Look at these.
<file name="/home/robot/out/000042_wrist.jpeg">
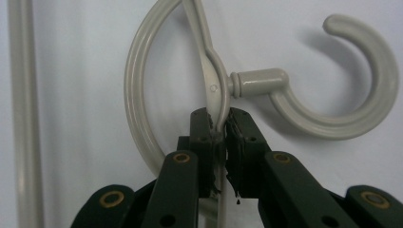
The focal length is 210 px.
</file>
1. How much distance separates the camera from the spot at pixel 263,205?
About 7.1 cm
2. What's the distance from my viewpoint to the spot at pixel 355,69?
About 11.4 cm
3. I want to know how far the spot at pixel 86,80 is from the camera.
About 11.8 cm
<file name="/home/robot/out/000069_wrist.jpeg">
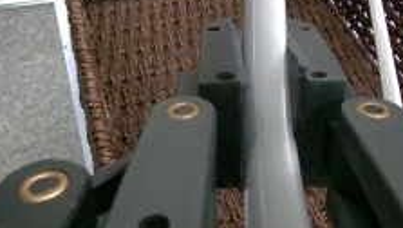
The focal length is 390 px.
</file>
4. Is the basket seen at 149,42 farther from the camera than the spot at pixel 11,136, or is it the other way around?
The spot at pixel 11,136
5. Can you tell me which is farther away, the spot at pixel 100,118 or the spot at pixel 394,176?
The spot at pixel 100,118
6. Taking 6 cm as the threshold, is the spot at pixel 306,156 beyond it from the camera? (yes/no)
Yes
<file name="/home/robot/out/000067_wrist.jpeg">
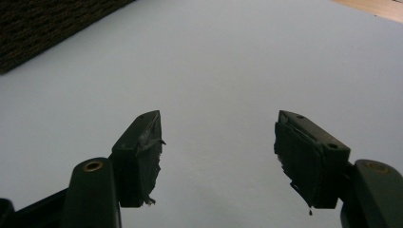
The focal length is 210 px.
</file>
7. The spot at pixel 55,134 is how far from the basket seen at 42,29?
About 16.2 cm
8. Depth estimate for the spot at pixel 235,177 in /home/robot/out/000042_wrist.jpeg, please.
About 7.6 cm
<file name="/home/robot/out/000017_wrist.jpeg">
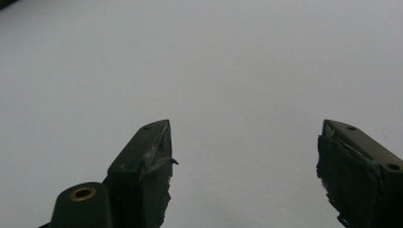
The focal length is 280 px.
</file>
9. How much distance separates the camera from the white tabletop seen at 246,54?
About 24.7 cm
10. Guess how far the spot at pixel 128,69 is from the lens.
About 25.0 cm
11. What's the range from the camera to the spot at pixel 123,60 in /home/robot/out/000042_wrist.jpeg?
About 11.9 cm
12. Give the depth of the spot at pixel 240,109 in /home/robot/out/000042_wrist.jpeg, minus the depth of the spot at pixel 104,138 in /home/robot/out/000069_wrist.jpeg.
-6.4 cm
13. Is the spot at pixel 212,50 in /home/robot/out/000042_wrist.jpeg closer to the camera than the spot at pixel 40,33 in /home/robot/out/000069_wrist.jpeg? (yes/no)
Yes
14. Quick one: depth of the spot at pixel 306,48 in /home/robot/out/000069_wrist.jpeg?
About 9.9 cm
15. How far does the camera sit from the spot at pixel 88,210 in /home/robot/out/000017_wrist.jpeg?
About 6.2 cm
